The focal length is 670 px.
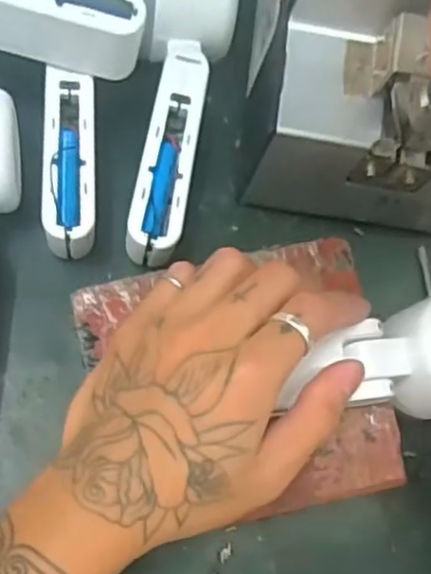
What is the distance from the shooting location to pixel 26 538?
26.0cm

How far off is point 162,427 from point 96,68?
0.19 m

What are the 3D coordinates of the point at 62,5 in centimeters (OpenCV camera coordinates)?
(-6.9, -12.0, 32.6)

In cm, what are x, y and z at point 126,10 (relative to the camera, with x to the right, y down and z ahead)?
(-4.2, -11.9, 33.3)

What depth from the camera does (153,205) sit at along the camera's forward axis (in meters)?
0.36

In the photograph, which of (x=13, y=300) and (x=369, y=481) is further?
(x=13, y=300)

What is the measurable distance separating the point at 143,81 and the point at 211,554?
256 mm

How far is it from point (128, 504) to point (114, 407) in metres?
0.04

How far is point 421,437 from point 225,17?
24.6 centimetres

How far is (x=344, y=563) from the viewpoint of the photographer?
1.157 ft

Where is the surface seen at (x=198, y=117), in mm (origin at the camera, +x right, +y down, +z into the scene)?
(-10, -82, 372)

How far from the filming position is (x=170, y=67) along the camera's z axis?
0.37m

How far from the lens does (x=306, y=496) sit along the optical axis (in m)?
0.32

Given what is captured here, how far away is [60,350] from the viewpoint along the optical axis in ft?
1.19

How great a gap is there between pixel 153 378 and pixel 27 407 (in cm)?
11.2

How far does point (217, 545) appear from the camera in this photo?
0.34 m

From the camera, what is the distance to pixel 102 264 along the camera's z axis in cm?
38.0

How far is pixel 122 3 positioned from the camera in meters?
0.33

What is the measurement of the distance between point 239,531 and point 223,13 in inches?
10.60
